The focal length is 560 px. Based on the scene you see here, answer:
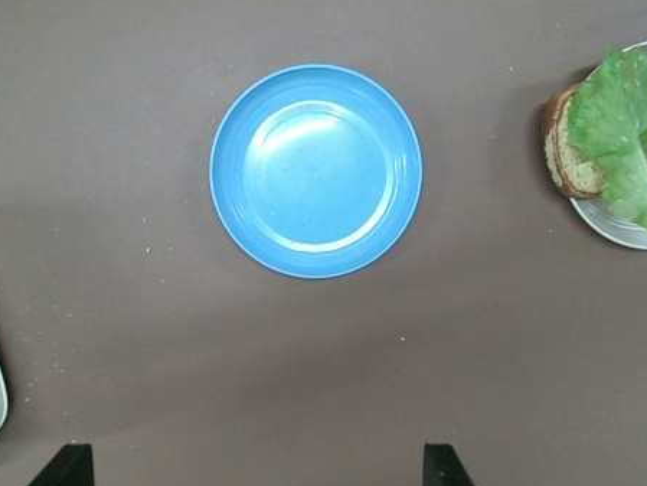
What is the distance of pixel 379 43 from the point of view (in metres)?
0.535

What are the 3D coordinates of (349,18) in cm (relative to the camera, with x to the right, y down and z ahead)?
(2.4, -21.3, 53.0)

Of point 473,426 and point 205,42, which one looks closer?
point 205,42

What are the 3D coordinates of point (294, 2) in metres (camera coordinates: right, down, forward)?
(-0.028, -0.227, 0.525)

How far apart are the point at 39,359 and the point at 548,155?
530 mm

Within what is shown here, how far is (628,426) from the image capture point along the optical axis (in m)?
0.600

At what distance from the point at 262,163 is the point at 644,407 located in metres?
0.471

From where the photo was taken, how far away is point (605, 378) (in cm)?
59.2

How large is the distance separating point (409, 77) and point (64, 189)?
0.351 metres

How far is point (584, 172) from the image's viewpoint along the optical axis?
1.691 ft

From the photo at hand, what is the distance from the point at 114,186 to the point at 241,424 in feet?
0.888

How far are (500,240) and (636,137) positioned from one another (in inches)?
5.82

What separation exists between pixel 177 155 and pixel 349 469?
0.365 m

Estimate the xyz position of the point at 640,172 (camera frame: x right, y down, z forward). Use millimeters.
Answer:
(270, -60, 487)

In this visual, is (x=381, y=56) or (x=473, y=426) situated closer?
(x=381, y=56)

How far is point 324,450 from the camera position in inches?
22.76

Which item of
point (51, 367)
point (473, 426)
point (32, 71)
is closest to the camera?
point (32, 71)

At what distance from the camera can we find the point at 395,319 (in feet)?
1.862

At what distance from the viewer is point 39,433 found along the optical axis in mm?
553

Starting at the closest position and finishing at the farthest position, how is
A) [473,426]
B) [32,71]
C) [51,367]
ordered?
[32,71] < [51,367] < [473,426]

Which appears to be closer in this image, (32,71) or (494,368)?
(32,71)

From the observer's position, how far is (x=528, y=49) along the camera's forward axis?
547 mm

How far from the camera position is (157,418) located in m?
0.561
